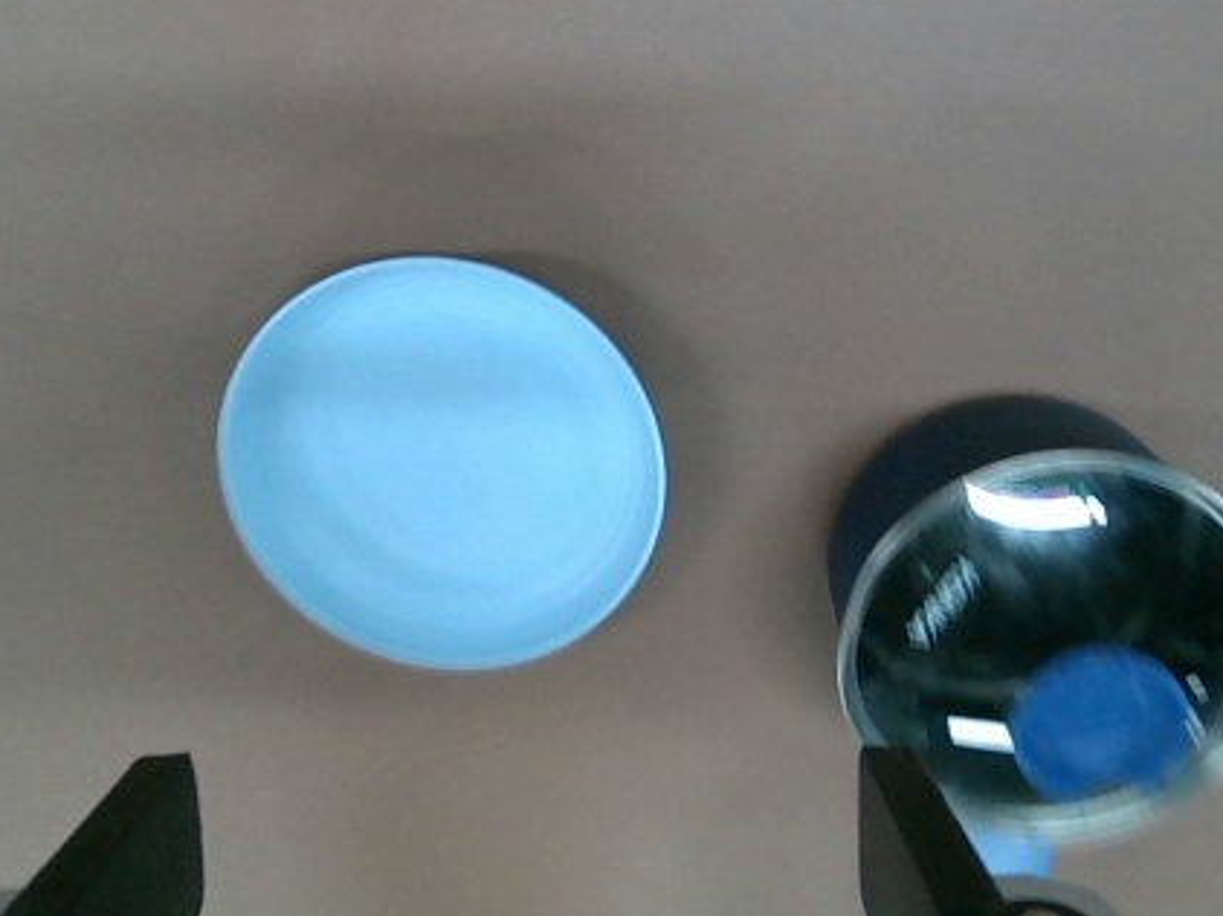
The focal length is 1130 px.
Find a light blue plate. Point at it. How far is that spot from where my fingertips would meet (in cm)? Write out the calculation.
Where the fingertips would meet: pixel (530, 769), depth ≈ 16.4 cm
Light blue plate: pixel (439, 444), depth ≈ 51.3 cm
Forward = object depth − fingertip depth = 51.3 − 16.4 = 34.9 cm
Right of the fingertips ≈ -6.5 cm
Down from the fingertips ≈ -2.1 cm
Distance = √(forward² + right² + down²) = √(34.9² + (-6.5)² + (-2.1)²) = 35.6 cm
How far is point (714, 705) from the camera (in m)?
0.548
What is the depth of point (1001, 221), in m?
0.466
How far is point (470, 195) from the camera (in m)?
0.480
